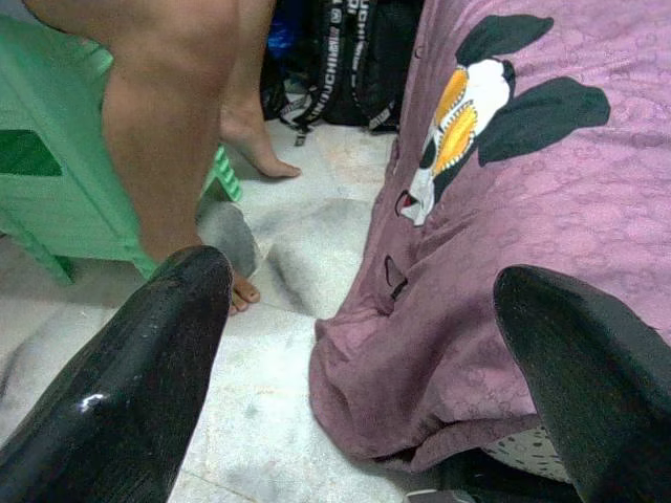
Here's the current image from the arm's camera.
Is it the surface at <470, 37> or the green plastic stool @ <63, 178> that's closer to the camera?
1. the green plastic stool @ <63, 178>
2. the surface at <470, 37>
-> 2
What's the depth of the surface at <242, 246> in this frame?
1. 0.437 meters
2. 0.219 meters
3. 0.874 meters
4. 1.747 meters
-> 3
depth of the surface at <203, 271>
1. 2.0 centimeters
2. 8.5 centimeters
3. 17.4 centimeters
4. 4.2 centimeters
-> 2
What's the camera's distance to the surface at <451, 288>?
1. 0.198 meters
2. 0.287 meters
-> 2
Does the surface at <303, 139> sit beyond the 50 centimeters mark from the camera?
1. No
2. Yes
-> 2
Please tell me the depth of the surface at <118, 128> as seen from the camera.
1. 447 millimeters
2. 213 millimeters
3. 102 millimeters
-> 1
